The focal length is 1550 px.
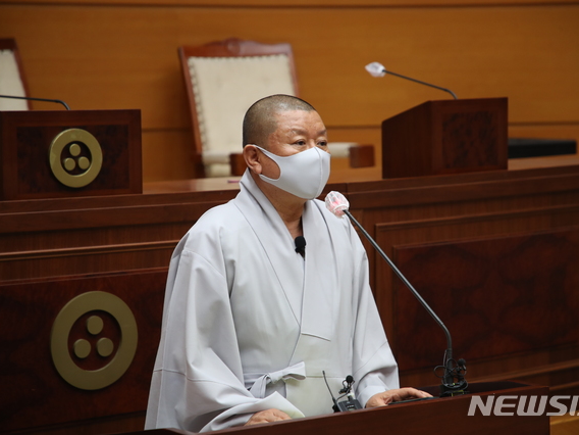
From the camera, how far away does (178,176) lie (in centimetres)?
929

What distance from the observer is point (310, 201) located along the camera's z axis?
3996 millimetres

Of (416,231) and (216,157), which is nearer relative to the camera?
(416,231)

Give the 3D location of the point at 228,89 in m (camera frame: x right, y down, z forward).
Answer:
(-0.34, -0.71, 8.64)

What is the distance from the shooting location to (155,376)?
3589 millimetres

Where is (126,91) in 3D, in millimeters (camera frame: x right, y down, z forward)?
(-939, -727, 8980)

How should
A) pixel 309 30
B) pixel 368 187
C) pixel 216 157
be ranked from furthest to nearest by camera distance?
pixel 309 30
pixel 216 157
pixel 368 187

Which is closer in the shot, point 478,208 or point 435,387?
point 435,387

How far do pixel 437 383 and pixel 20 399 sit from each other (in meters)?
1.86

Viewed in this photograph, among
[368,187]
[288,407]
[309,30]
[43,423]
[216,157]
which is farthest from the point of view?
[309,30]

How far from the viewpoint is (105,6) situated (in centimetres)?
878

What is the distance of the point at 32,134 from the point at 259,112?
112cm

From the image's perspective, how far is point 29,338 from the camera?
4.58 m

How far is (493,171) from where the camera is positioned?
5.96 meters

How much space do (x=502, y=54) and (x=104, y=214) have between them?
610cm

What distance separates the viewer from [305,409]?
3.58 metres

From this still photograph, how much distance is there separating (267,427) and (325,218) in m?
1.34

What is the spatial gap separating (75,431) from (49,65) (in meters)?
4.14

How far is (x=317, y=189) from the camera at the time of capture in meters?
3.66

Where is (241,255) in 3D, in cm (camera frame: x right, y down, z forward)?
(-11, 9, 359)

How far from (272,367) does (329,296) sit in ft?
0.85

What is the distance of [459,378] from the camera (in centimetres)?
323

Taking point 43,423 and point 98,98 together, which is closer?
point 43,423
